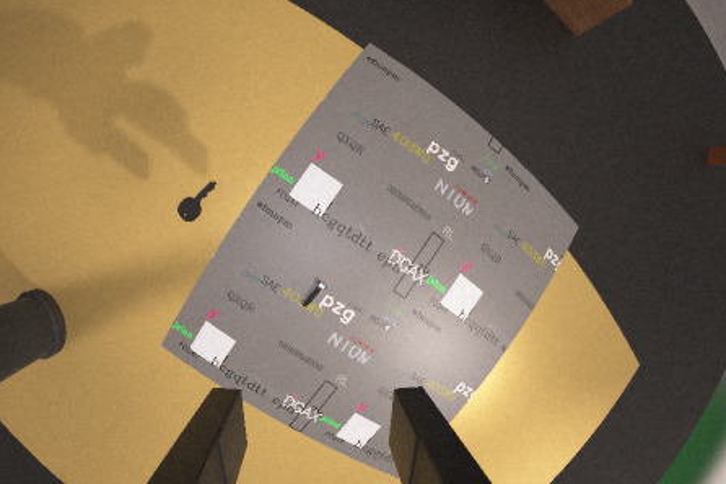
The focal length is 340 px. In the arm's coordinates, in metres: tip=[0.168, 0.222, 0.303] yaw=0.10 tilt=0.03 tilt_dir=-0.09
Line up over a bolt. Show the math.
Bolt: pixel (316, 290)
Spot straight below the gripper: (310, 284)
Gap right in the image ≈ 0.007 m
Gap up in the image ≈ -0.005 m
Image right, in the arm's axes = (cos(yaw), sin(yaw)) = (cos(0.10), sin(0.10)) = (0.995, 0.100)
Image up, in the arm's axes = (-sin(yaw), cos(yaw)) = (-0.100, 0.995)
Move = gap right × image right + gap up × image up = 0.007 × (0.995, 0.100) + (-0.005) × (-0.100, 0.995) = (0.007, -0.004) m
Target = tip + move = (0.168, 0.222) + (0.007, -0.004) = (0.175, 0.218) m
Length of the move = √(0.007² + (-0.004)²) = 0.008 m
Lined up before moving (within 0.02 m)? 0.008 < 0.02, so yes
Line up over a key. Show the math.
Key: pixel (194, 204)
Spot straight below the gripper: (310, 284)
Gap right in the image ≈ -0.116 m
Gap up in the image ≈ 0.083 m
Image right, in the arm's axes = (cos(yaw), sin(yaw)) = (cos(0.10), sin(0.10)) = (0.995, 0.100)
Image up, in the arm's axes = (-sin(yaw), cos(yaw)) = (-0.100, 0.995)
Move = gap right × image right + gap up × image up = -0.116 × (0.995, 0.100) + 0.083 × (-0.100, 0.995) = (-0.124, 0.071) m
Target = tip + move = (0.168, 0.222) + (-0.124, 0.071) = (0.044, 0.293) m
Length of the move = √((-0.124)² + 0.071²) = 0.143 m
Lined up before moving (within 0.02 m)? 0.143 ≥ 0.02, so no
